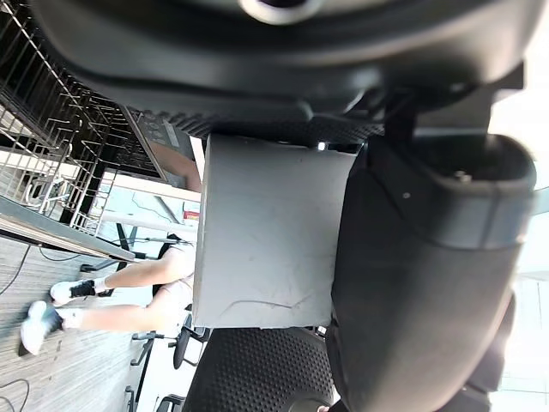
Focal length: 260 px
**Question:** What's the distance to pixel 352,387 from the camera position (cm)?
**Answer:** ~6.8 centimeters

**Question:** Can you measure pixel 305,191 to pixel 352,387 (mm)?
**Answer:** ~56 millimeters

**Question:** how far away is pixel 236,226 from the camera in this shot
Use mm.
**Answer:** ~75 millimeters

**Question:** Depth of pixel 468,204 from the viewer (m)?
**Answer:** ~0.041 meters

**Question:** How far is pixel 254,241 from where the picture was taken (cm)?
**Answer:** ~7.7 centimeters

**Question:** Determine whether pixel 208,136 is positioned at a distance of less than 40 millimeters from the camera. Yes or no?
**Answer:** no

